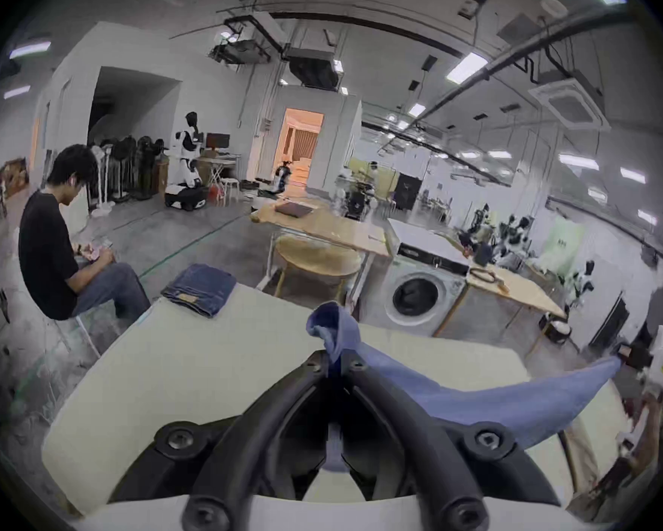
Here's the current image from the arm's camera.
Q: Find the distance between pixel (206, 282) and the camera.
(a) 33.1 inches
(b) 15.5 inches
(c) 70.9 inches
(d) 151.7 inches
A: (a)
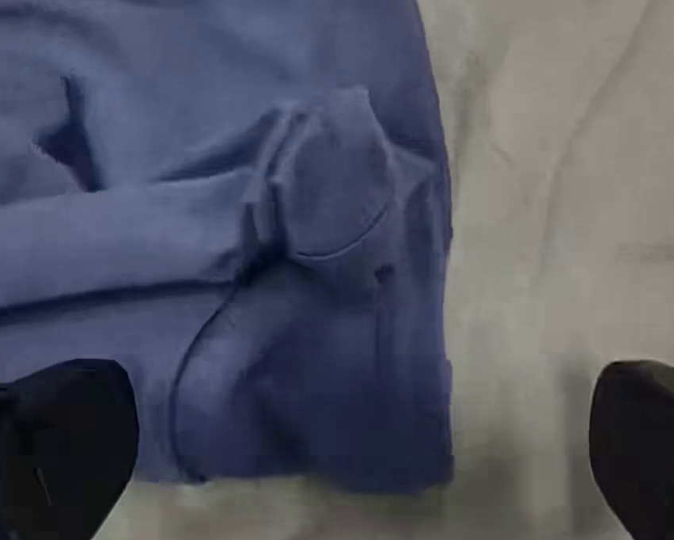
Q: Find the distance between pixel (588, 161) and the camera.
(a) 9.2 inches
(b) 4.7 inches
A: (b)
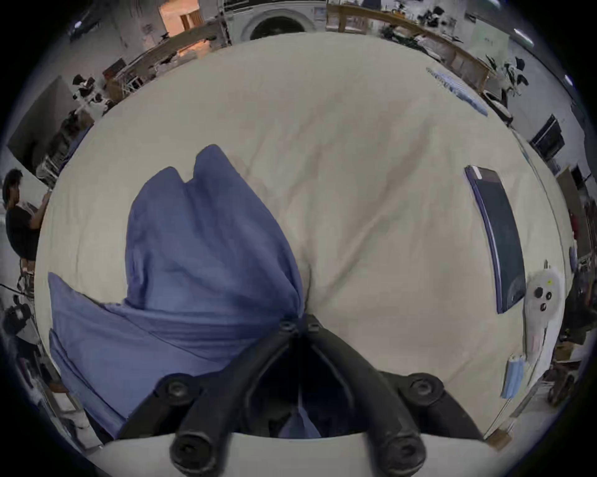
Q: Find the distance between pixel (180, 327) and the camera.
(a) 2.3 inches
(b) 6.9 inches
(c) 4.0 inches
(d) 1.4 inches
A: (c)
